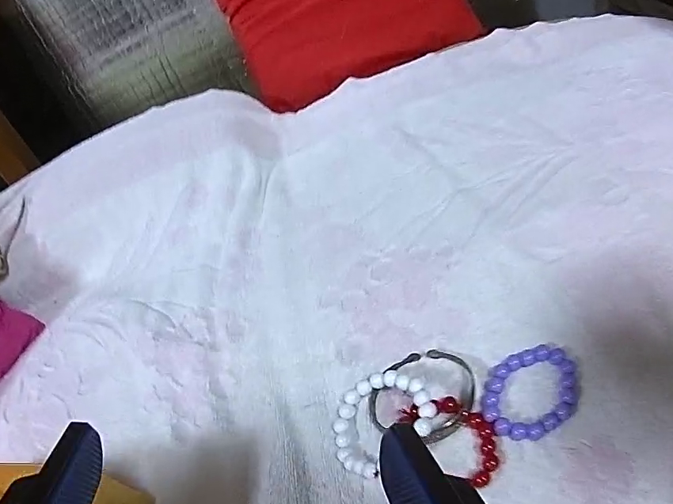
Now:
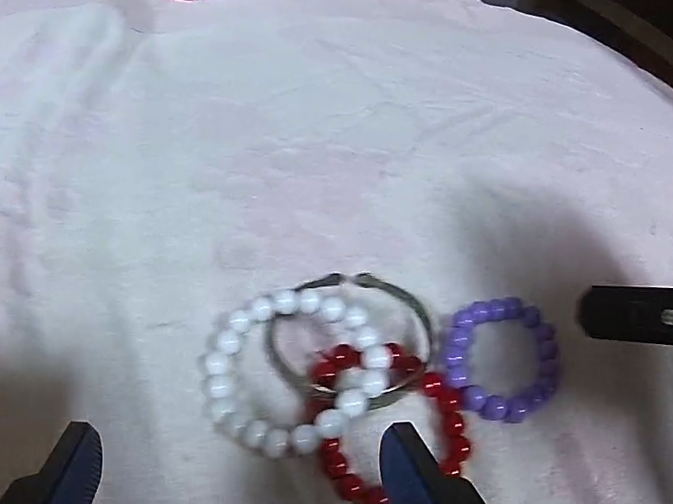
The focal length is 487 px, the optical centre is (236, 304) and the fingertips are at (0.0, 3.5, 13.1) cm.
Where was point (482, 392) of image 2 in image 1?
[508, 420]
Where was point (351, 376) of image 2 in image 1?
[413, 421]
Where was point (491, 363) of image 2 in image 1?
[523, 398]
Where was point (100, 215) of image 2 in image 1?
[263, 336]
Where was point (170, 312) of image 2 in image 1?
[312, 397]
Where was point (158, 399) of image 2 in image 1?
[307, 451]
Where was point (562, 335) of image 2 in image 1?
[584, 365]
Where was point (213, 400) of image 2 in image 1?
[339, 448]
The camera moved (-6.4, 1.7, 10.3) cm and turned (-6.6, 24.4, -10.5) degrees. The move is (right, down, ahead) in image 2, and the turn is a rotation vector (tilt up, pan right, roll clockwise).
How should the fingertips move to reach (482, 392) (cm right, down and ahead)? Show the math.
Match in image 1: (508, 420)
Lens distortion: noticeable, but triangulation still works here
Without the rotation = (508, 420) rotated by (6.6, -24.4, 10.5) degrees = (258, 375)
Disparity in x = 258 - 482 = -224 px
Pixels from centre = 258 - 236 = 22 px
Depth = (focal length · move right - pixels from centre · move ahead) / disparity = (487 · (-6.4) - 22 · 10.3) / (-224) = (-3116.8 - 226.6) / (-224) = -3343.4 / (-224) = 14.9 cm
Right of the camera ≈ 8.3 cm
Down from the camera ≈ 3.0 cm
From the fingertips = (right, down, depth) - fingertips = (8.3, 3.0, 14.9) - (0.0, 3.5, 13.1) = (8.3, -0.5, 1.8) cm
If I closed now, would that point be between the fingertips? no
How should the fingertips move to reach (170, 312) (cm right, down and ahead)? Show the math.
Match in image 1: (312, 397)
Lens distortion: small
Without the rotation = (312, 397) rotated by (6.6, -24.4, 10.5) degrees = (88, 334)
Disparity in x = 88 - 170 = -82 px
Pixels from centre = 88 - 236 = -148 px
Depth = (focal length · move right - pixels from centre · move ahead) / disparity = (487 · (-6.4) - (-148) · 10.3) / (-82) = (-3116.8 - (-1524.4)) / (-82) = -1592.4 / (-82) = 19.4 cm
Right of the camera = (x - centre x) · depth / focal length = (170 - 236) · 19.4 / 487 = -2.6 cm
Down from the camera = (y - centre y) · depth / focal length = (312 - 304) · 19.4 / 487 = 0.3 cm
From the fingertips = (right, down, depth) - fingertips = (-2.6, 0.3, 19.4) - (0.0, 3.5, 13.1) = (-2.6, -3.2, 6.3) cm
If I closed now, would that point be between the fingertips? no
